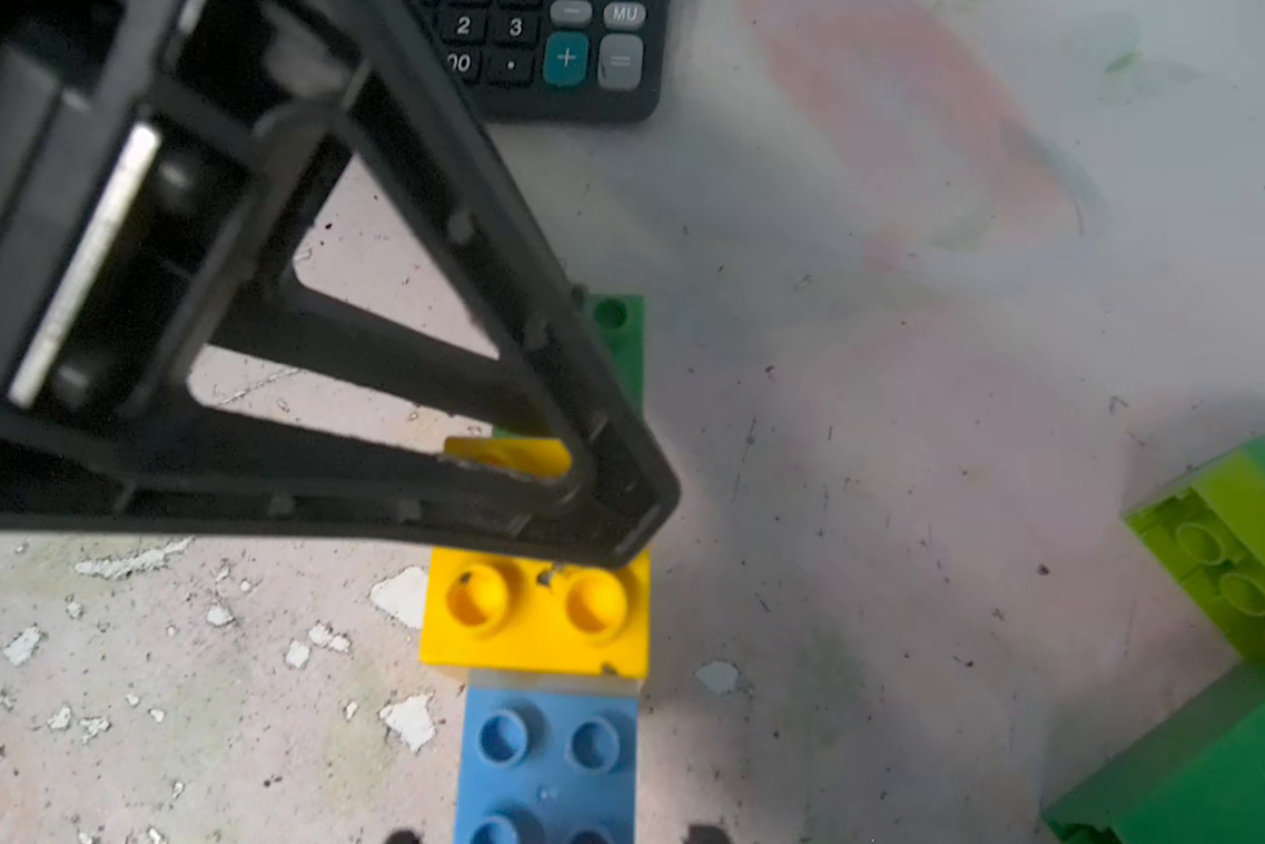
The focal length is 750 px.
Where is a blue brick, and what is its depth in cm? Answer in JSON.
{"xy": [545, 745], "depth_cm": 11.3}
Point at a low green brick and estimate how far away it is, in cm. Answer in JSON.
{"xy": [1257, 786], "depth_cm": 18.6}
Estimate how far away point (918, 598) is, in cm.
23.8
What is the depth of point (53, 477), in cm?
8.1
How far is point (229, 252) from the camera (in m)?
0.077
